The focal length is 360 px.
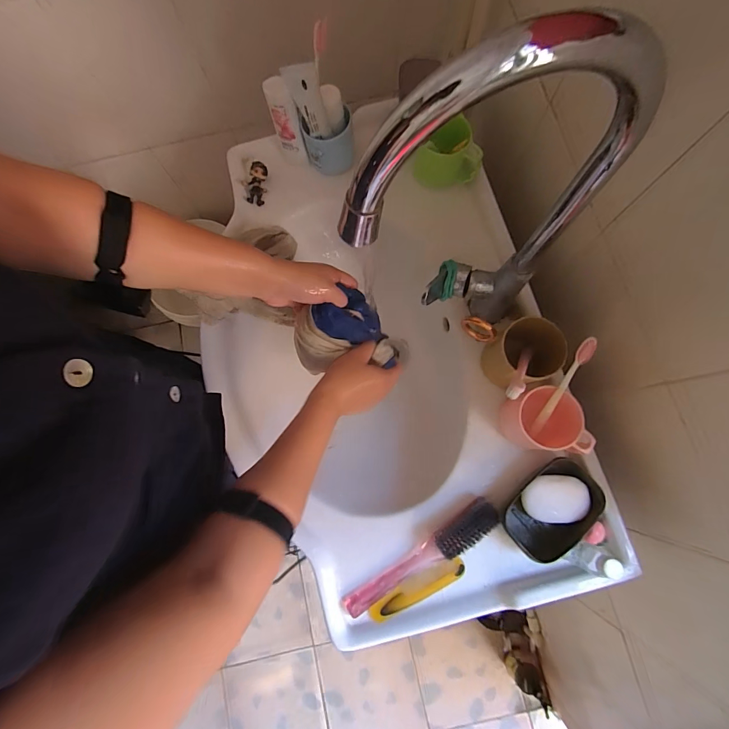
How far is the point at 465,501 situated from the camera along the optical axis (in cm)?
49.3

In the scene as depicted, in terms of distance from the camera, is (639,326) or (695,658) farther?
(695,658)

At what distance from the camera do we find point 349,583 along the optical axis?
1.593ft

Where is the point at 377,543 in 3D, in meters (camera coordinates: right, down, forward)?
(0.018, 0.247, 0.494)

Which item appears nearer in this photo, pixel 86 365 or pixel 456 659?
pixel 86 365

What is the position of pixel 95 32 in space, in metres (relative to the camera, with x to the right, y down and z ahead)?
(-0.464, -0.572, 0.629)

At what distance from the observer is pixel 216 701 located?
1094mm

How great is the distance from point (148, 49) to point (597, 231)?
82.6 cm

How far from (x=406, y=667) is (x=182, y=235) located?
1.36m

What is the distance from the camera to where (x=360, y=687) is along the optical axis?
1.12m

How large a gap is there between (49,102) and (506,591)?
45.60 inches

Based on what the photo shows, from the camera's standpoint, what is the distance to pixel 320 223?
2.036ft

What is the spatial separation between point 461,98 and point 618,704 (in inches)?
54.44

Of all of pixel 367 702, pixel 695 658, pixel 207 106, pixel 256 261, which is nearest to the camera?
pixel 256 261

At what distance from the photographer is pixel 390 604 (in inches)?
18.82

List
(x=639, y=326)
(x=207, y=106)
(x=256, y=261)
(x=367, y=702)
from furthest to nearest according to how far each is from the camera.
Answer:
(x=367, y=702), (x=207, y=106), (x=639, y=326), (x=256, y=261)

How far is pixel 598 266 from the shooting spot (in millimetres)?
464

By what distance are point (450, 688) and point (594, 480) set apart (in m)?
1.07

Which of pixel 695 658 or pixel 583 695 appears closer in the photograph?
pixel 695 658

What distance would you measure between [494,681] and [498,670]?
33 mm

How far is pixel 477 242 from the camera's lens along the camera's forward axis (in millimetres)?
576

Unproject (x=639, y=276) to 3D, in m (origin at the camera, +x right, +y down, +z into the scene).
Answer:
(0.324, -0.104, 0.429)

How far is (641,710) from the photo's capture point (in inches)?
34.72
